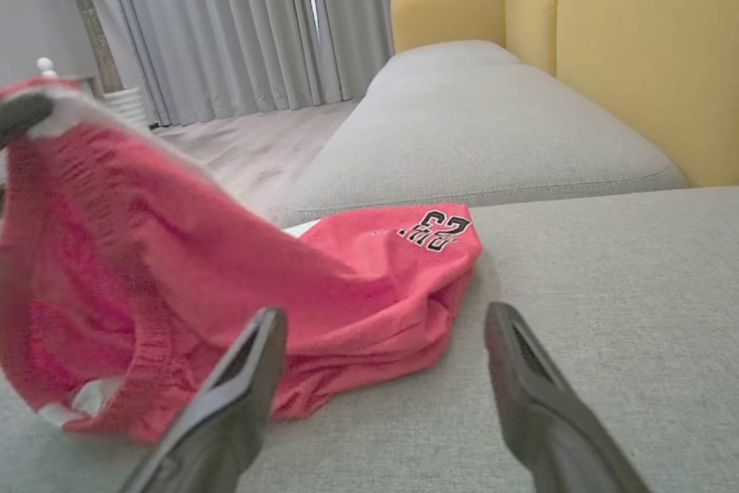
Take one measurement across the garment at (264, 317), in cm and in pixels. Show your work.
Real size ≈ 20.5 cm
Opposite edges: (0, 234), (424, 367)
Size in pixels = √((424 - 0)² + (367 - 234)²) = 444 px
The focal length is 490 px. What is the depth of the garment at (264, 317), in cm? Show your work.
Distance from the camera = focal length × real size / size in pixels = 490 × 20.5 / 444 = 22.6 cm
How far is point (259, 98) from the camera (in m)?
3.789
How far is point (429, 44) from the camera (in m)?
2.675
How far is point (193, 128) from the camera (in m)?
3.621
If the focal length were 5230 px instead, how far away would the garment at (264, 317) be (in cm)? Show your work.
Distance from the camera = focal length × real size / size in pixels = 5230 × 20.5 / 444 = 241.5 cm
